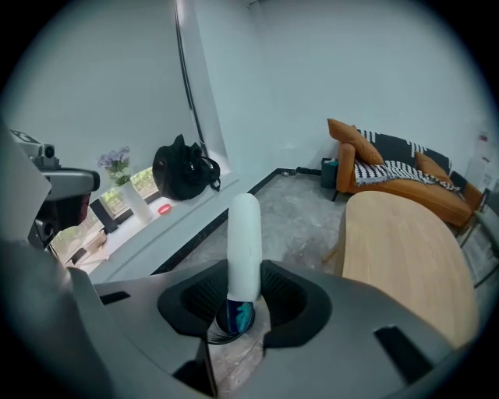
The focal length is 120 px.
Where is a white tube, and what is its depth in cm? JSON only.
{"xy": [245, 224], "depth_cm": 11.1}
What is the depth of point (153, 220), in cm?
54.1
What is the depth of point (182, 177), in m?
0.595
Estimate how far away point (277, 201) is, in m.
1.150
